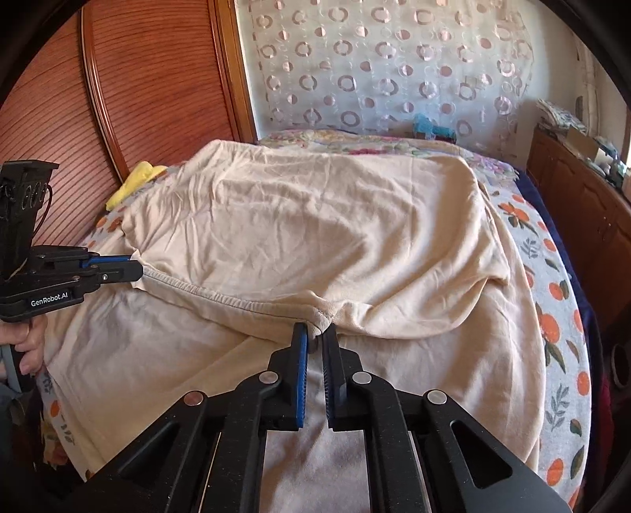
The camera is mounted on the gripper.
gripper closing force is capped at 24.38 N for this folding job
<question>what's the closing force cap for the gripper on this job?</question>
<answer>it's capped at 24.38 N.</answer>
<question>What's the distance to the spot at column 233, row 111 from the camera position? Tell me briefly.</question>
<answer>109.9cm or so.</answer>
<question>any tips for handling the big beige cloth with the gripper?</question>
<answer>pinch it at a hem or folded edge and lift slowly so it doesn't bunch up or drag the bedding along.</answer>
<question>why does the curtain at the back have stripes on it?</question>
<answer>it doesn't have stripes, it's patterned with rings and dots.</answer>
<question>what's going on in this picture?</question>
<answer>a gripper is reaching over a bed where a beige cloth lies partly folded on a fruit-print sheet, with another hand-held gripper at the left, a wooden panel behind it and a patterned curtain at the back.</answer>
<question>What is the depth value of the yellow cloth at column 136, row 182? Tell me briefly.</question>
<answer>About 63.5cm from the camera.</answer>
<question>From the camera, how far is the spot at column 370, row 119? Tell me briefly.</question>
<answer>Looks like 169.9cm.</answer>
